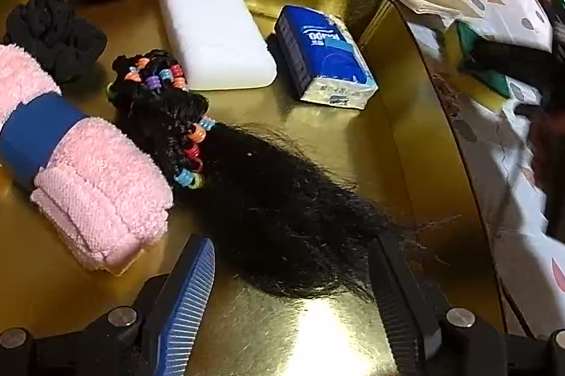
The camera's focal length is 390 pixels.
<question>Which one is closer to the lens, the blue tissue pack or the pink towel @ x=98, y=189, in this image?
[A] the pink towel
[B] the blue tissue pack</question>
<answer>[A] the pink towel</answer>
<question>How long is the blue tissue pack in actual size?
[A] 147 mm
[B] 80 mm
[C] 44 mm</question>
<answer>[B] 80 mm</answer>
